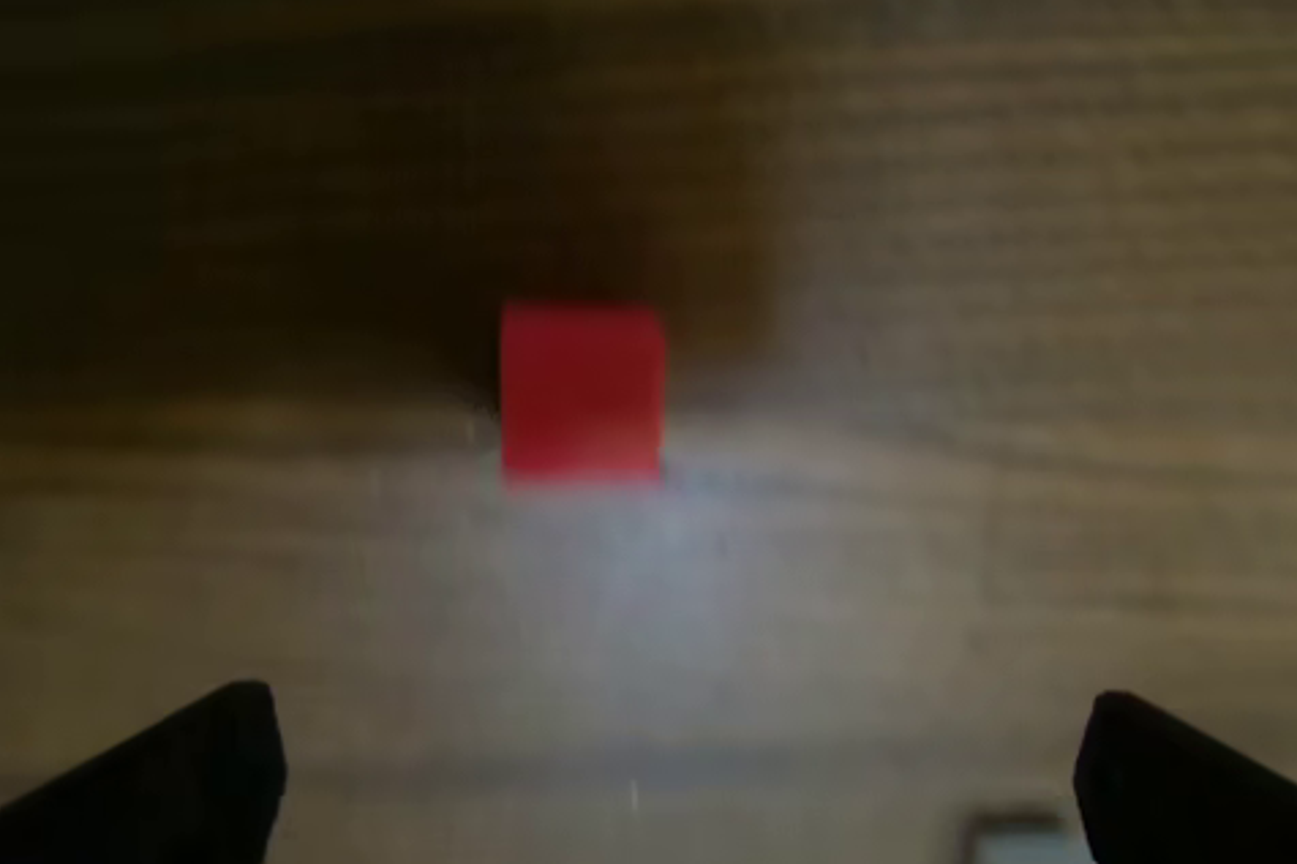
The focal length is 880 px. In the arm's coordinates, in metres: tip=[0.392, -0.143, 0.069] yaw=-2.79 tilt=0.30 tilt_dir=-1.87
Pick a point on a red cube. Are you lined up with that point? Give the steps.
Red cube: pixel (581, 350)
Spot straight below the gripper: (604, 500)
Offset right in the image ≈ -0.007 m
Offset up in the image ≈ 0.034 m
Image right, in the arm's axes = (cos(yaw), sin(yaw)) = (cos(-2.79), sin(-2.79)) = (-0.939, -0.344)
Image up, in the arm's axes = (-sin(yaw), cos(yaw)) = (0.344, -0.939)
Move = offset right × image right + offset up × image up = -0.007 × (-0.939, -0.344) + 0.034 × (0.344, -0.939) = (0.018, -0.030) m
Target = tip + move = (0.392, -0.143) + (0.018, -0.030) = (0.410, -0.173) m
Distance to move = √(0.018² + (-0.030)²) = 0.035 m
Lined up (within 0.02 m)? 0.035 ≥ 0.02, so no
